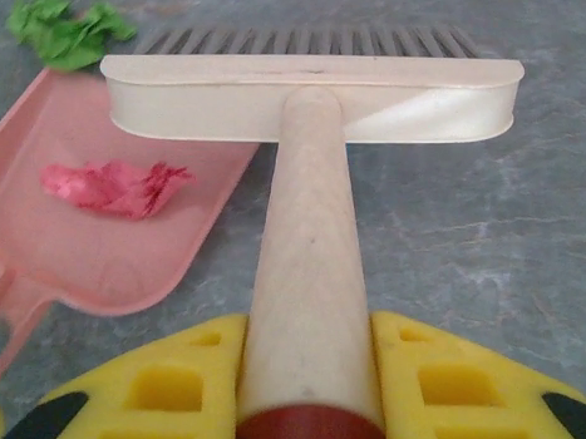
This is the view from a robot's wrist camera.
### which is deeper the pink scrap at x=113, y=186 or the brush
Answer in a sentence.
The pink scrap lies farther out.

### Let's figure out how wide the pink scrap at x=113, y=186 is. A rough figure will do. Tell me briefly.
3 centimeters wide.

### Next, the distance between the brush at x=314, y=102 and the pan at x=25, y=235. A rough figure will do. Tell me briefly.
Around 22 centimeters.

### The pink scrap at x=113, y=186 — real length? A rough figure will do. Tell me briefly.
About 8 centimeters, I think.

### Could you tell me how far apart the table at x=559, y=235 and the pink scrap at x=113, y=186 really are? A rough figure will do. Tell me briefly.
Around 27 centimeters, point to point.

